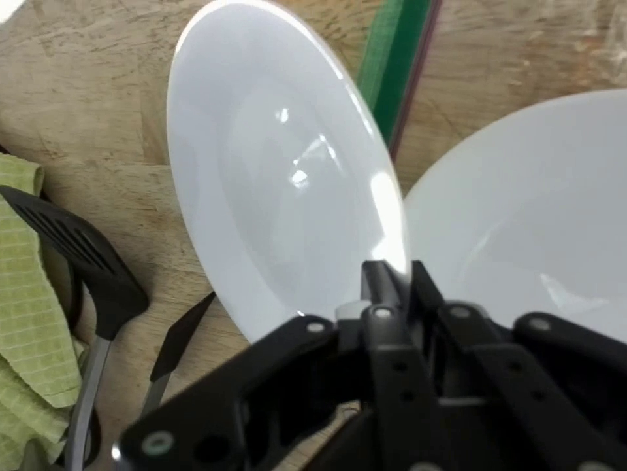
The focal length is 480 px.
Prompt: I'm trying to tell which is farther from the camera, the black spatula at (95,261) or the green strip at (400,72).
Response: black spatula

